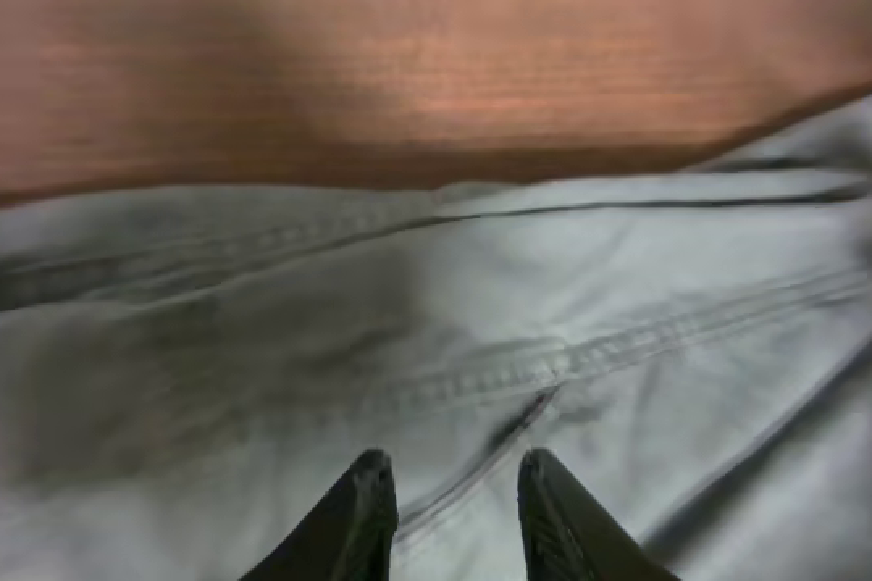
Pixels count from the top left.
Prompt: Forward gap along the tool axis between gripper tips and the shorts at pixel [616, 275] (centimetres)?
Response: Roughly 11.8 cm

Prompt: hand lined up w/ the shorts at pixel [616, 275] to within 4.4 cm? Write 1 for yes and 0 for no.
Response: 0

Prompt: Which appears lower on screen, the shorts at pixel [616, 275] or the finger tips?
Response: The finger tips

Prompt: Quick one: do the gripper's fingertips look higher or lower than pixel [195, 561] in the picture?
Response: Higher

